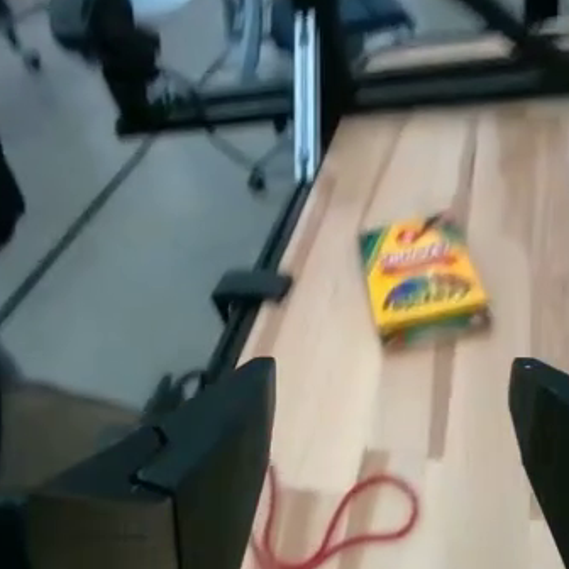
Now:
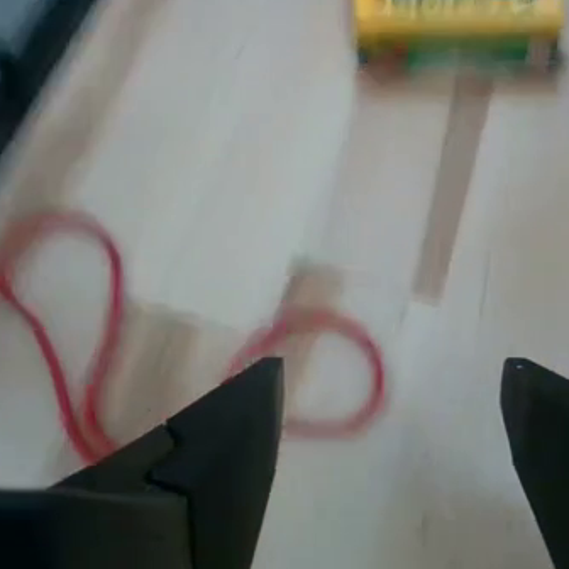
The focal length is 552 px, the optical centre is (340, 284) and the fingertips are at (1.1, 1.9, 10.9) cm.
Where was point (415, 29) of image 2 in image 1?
[407, 321]
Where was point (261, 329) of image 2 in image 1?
[348, 490]
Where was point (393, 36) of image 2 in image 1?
[398, 327]
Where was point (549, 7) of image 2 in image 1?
[478, 294]
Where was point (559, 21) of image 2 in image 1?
[484, 300]
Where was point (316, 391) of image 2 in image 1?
[381, 518]
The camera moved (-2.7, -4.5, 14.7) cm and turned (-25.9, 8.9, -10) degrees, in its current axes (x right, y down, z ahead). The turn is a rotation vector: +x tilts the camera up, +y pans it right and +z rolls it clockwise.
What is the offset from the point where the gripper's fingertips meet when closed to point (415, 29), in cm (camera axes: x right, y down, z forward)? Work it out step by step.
In image 1: (407, 321)
Lens distortion: small
Without the rotation = (407, 321) rotated by (25.9, -8.9, 10) degrees = (337, 66)
Shift in x = 337 - 415 = -78 px
Pixels from centre = 337 - 340 = -3 px
Depth = (focal length · move right - pixels from centre · move ahead) / shift = (552 · (-2.7) - (-3) · 14.7) / (-78) = (-1490.4 - (-44.1)) / (-78) = -1446.3 / (-78) = 18.5 cm
Right of the camera = (x - centre x) · depth / focal length = (415 - 340) · 18.5 / 552 = 2.5 cm
Down from the camera = (y - centre y) · depth / focal length = (29 - 284) · 18.5 / 552 = -8.5 cm
From the fingertips = (right, down, depth) - fingertips = (2.5, -8.5, 18.5) - (1.1, 1.9, 10.9) = (1.4, -10.4, 7.6) cm
Is that point where the fingertips would close? no
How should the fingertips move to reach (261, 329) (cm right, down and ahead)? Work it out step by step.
In image 1: (348, 490)
Lens distortion: small
Without the rotation = (348, 490) rotated by (25.9, -8.9, 10) degrees = (250, 224)
Shift in y = 224 - 329 = -105 px
Pixels from centre = 224 - 284 = -60 px
Depth = (focal length · move down - pixels from centre · move ahead) / shift = (552 · (-4.5) - (-60) · 14.7) / (-105) = (-2484 - (-882)) / (-105) = -1602 / (-105) = 15.3 cm
Right of the camera = (x - centre x) · depth / focal length = (261 - 340) · 15.3 / 552 = -2.2 cm
Down from the camera = (y - centre y) · depth / focal length = (329 - 284) · 15.3 / 552 = 1.2 cm
From the fingertips = (right, down, depth) - fingertips = (-2.2, 1.2, 15.3) - (1.1, 1.9, 10.9) = (-3.3, -0.7, 4.4) cm
Is that point where the fingertips would close? no
